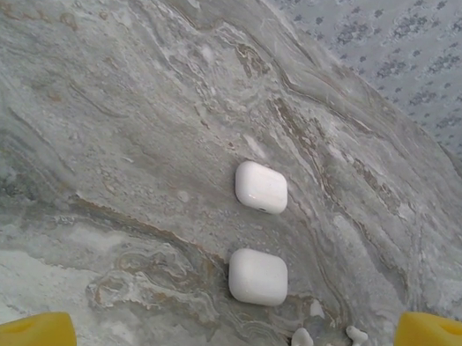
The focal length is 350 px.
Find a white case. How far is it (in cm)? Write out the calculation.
Position in the image: (260, 187)
Opposite edges: (254, 208), (268, 167)
Size in the image = √((268 − 254)² + (208 − 167)²) = 43 px
True size ≈ 4.3 cm
Distance = focal length × true size / size in the image = 350 × 4.3 / 43 = 35.0 cm
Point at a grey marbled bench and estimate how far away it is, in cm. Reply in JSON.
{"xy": [76, 166], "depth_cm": 23.9}
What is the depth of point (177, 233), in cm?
27.3
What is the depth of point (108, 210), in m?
0.243
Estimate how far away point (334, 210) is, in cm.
42.3
